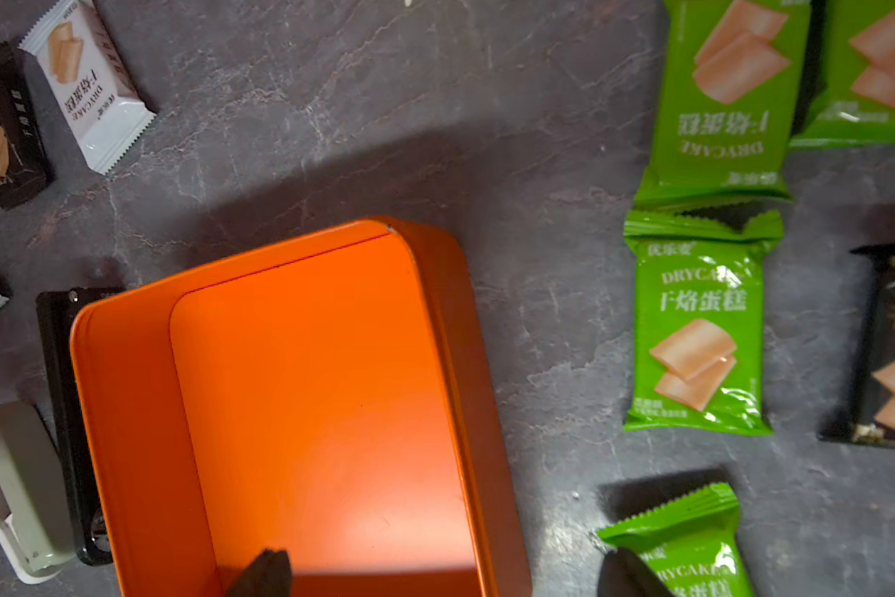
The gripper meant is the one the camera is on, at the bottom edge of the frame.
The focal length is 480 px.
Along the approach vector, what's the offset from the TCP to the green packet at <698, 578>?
6.2 centimeters
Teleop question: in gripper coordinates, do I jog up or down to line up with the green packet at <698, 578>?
Down
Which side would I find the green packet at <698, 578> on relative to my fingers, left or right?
Right
